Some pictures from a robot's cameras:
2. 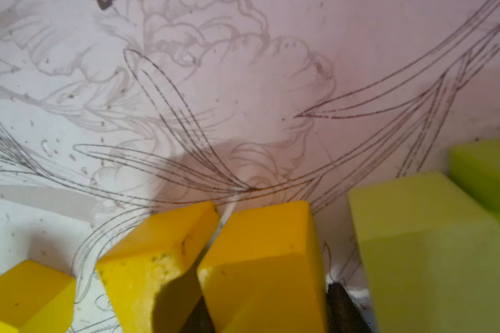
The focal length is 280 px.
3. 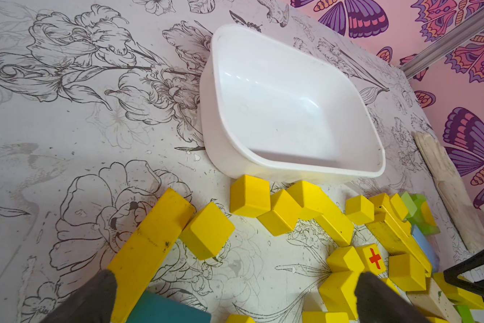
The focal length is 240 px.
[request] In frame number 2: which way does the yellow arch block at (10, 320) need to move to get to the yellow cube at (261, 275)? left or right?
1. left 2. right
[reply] 2
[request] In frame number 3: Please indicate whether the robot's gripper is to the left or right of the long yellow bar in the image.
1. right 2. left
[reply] 1
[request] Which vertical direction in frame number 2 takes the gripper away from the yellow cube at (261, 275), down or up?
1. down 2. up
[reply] 1
